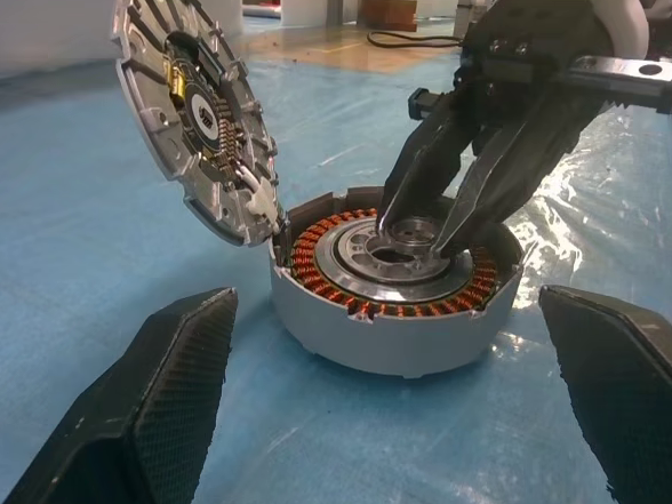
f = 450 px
**Could you estimate how far point (558, 113) is from the camera?
a) 292 millimetres
b) 156 millimetres
c) 548 millimetres**
b

**When you look at this photo, can you tell me which of the two, point (520, 93) or point (71, 248), is positioned farther away from the camera that took it?
a) point (520, 93)
b) point (71, 248)**
b

**Is distance camera to point (257, 473) smaller than 65 millimetres?
a) No
b) Yes**
a

**So how far away from us is point (498, 393) in this picture?
a) 232 millimetres
b) 339 millimetres
c) 159 millimetres**
c

